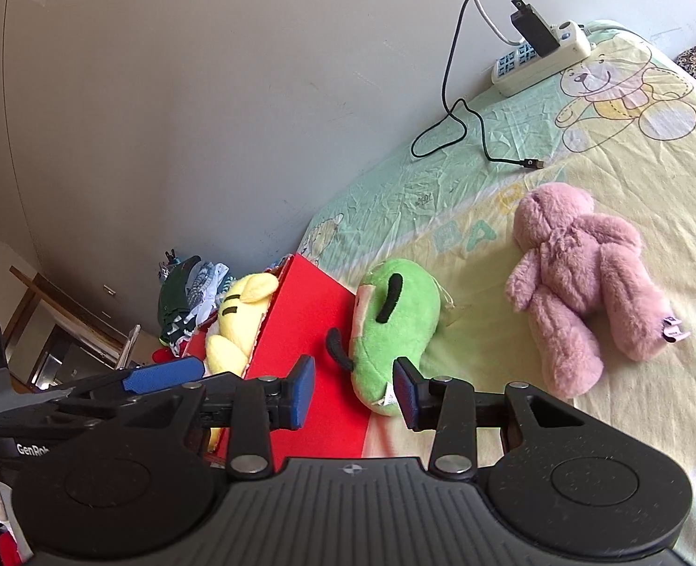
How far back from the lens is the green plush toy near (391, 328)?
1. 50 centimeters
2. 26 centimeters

2.

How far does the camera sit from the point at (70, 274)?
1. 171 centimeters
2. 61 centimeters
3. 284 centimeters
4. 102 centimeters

1.

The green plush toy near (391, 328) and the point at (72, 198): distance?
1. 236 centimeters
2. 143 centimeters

2.

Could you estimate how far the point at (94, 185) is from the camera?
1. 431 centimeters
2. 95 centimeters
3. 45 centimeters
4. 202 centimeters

2.

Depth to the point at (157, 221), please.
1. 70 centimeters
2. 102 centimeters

2.

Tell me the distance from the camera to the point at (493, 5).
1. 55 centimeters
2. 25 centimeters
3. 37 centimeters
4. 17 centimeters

3.

